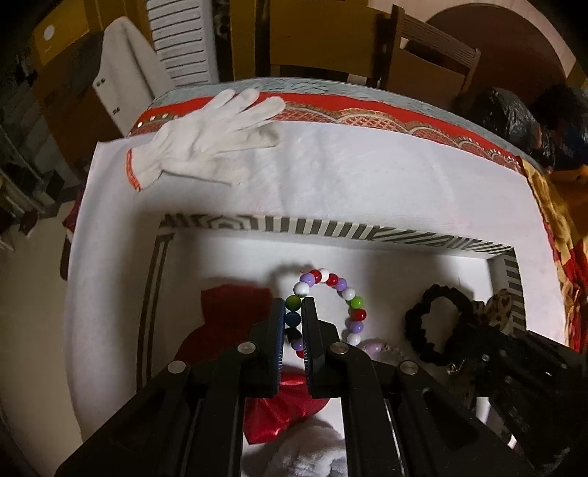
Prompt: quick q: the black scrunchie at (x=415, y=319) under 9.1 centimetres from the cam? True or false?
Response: false

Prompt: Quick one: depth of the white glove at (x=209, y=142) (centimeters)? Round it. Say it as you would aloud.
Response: twenty centimetres

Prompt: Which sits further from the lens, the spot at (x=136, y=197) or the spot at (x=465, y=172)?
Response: the spot at (x=465, y=172)

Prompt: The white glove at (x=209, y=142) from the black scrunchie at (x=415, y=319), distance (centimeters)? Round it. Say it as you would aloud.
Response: twenty-five centimetres

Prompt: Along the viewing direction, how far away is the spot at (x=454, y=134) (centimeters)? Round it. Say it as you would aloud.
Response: twenty-eight centimetres

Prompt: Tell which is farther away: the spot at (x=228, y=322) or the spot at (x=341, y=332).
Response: the spot at (x=341, y=332)

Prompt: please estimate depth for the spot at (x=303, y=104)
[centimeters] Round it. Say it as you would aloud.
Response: twenty-five centimetres

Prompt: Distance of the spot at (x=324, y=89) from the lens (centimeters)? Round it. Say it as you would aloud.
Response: twenty-eight centimetres

